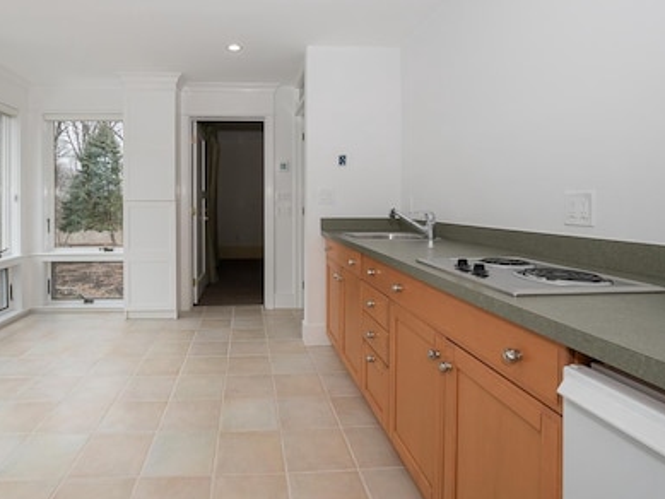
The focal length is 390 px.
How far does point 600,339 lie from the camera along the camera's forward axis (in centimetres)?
78

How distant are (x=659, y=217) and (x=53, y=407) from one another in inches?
110

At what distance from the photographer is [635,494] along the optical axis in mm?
761

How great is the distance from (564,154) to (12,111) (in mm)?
4300

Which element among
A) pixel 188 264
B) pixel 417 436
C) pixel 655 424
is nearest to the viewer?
pixel 655 424

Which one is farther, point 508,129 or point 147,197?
point 147,197

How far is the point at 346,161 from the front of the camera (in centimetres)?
309

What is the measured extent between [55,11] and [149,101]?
4.29 ft

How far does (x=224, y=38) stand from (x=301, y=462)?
2690mm

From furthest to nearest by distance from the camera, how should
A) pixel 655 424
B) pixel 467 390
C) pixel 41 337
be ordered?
pixel 41 337 > pixel 467 390 > pixel 655 424

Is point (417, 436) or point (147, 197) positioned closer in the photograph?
point (417, 436)

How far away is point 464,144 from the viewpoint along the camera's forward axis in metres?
2.36

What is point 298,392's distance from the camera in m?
2.45

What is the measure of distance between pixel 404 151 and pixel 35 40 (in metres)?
2.95

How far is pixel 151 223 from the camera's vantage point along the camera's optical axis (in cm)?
356

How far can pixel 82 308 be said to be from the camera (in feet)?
12.4

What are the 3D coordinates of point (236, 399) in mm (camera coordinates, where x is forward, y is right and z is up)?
(2309, -584, -850)

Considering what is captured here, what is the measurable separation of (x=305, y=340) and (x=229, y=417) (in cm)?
119

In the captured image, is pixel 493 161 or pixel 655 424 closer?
pixel 655 424

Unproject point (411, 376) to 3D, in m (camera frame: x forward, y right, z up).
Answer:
(1.63, 0.27, -0.47)

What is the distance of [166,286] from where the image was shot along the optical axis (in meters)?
3.67

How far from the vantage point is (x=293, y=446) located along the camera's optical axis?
1.94 m

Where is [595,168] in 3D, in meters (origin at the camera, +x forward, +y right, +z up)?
(1.56, 0.90, 0.30)
